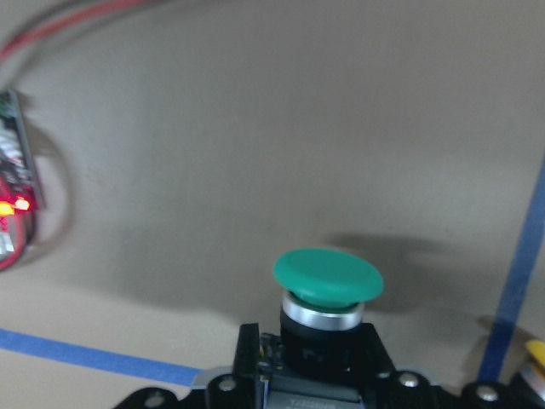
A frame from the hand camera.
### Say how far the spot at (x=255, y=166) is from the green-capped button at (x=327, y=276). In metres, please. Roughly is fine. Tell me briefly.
Approximately 0.06 meters.

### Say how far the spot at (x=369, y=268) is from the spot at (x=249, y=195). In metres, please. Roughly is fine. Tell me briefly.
Approximately 0.06 meters.

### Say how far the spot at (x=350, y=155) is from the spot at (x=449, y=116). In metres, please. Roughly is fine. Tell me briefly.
Approximately 0.05 meters.

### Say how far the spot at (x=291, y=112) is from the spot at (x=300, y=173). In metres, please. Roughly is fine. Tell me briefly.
Approximately 0.03 meters.

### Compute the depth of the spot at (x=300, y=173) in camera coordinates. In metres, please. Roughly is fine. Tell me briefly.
Around 0.18 meters.

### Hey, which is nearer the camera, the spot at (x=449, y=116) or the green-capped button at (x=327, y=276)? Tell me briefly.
The nearer one is the green-capped button at (x=327, y=276).

